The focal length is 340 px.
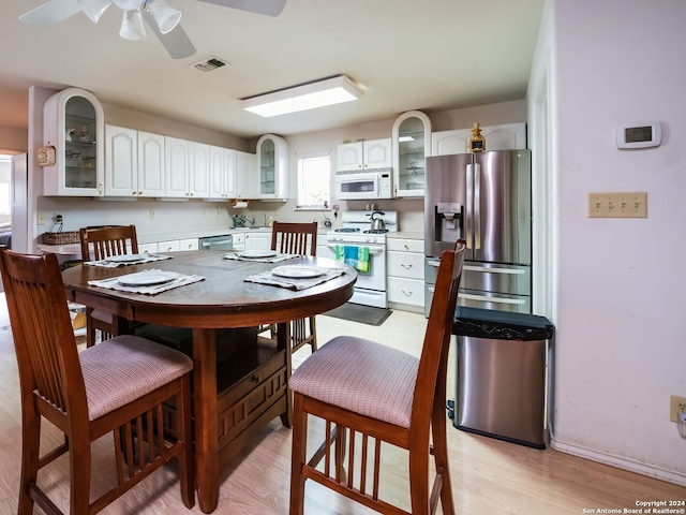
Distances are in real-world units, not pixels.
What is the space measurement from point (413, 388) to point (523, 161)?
2.67m

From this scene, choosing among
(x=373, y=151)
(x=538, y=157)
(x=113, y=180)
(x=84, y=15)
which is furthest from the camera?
(x=373, y=151)

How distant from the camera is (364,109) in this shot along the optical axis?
3.96 metres

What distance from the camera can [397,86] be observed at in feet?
10.6

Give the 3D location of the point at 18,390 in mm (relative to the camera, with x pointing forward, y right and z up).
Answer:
(2152, -2057, -840)

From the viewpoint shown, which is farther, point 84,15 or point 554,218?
point 84,15

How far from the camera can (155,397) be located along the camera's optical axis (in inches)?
47.0

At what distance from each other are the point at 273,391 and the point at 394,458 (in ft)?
2.18

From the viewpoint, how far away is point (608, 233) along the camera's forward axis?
1.50 metres

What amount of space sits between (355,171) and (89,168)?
286cm

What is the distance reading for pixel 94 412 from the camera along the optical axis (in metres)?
1.02

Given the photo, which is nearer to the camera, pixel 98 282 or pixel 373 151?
pixel 98 282

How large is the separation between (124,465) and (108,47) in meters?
2.70

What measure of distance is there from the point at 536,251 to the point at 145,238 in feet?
13.2

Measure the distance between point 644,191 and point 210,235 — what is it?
4124 mm

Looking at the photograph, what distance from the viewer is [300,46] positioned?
2.45 meters

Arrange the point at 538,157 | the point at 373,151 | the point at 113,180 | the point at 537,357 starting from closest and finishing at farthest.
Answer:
the point at 537,357
the point at 538,157
the point at 113,180
the point at 373,151

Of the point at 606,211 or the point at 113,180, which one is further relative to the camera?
the point at 113,180

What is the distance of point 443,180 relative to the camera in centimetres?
331

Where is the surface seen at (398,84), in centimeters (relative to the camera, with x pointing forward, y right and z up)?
(318, 52, 162)

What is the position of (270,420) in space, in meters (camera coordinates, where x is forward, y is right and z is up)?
(1.69, -0.36, -0.81)

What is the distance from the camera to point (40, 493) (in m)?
1.18

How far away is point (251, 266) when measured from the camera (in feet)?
6.09
